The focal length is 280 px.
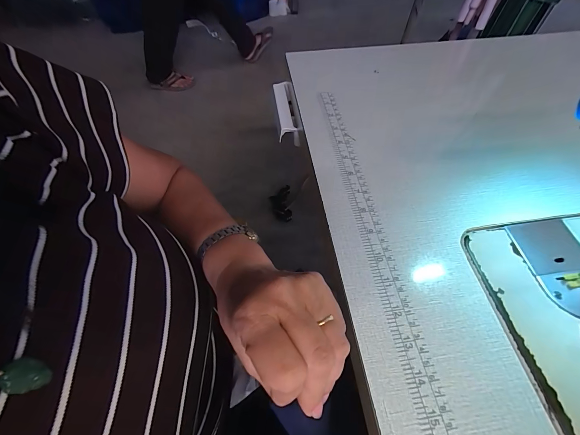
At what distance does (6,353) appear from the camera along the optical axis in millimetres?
133

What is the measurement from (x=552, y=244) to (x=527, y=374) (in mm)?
135

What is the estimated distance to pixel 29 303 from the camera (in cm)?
14.2

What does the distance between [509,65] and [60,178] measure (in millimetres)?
713

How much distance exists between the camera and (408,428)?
0.663 feet

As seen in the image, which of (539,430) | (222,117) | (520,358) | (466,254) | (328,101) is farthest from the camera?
(222,117)

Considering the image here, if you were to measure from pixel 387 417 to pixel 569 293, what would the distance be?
0.659 feet

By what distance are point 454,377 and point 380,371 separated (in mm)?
56

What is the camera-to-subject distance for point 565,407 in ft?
0.686

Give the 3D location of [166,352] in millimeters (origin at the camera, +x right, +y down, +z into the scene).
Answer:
(-86, 95, 198)

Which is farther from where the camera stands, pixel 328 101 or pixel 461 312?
pixel 328 101

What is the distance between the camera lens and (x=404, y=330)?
0.778 ft

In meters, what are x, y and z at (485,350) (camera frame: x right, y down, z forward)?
(0.159, 0.107, 0.230)

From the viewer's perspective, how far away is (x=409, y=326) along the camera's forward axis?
0.239 metres

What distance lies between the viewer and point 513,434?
201 mm

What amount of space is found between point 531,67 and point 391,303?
574 mm

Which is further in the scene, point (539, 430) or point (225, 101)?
point (225, 101)

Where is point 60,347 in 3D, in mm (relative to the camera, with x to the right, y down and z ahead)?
(-122, 69, 150)

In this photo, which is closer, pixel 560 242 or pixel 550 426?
pixel 550 426

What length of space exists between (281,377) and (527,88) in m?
0.727

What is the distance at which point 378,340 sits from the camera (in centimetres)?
23.3

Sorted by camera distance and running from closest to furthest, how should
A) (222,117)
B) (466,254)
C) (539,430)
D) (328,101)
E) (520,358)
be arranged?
(539,430) → (520,358) → (466,254) → (328,101) → (222,117)

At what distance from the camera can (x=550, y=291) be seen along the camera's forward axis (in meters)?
0.256
